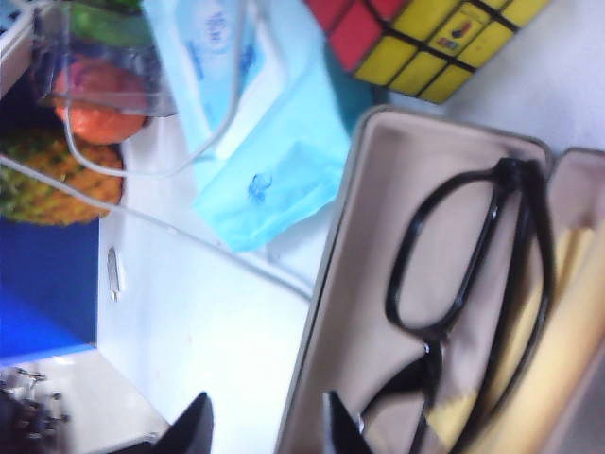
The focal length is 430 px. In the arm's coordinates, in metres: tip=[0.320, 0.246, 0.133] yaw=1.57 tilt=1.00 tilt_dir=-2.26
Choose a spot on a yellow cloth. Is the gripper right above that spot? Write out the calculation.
Yellow cloth: pixel (529, 377)
Where the gripper would land: (490, 334)
Error right in the picture ~ 0.022 m
Error up in the picture ~ -0.005 m
Picture right, in the arm's axes = (cos(yaw), sin(yaw)) = (cos(1.57), sin(1.57)) = (0.001, 1.000)
Picture up, in the arm's axes = (-sin(yaw), cos(yaw)) = (-1.000, 0.001)
Move = error right * picture right + error up * picture up = 0.022 * (0.001, 1.000) + (-0.005) * (-1.000, 0.001) = (0.005, 0.022) m
New position = tip + move = (0.320, 0.246) + (0.005, 0.022) = (0.325, 0.268) m
Length of the move = sqrt(0.005**2 + 0.022**2) = 0.023 m
Lined up (within 0.02 m)? 0.023 >= 0.02, so no
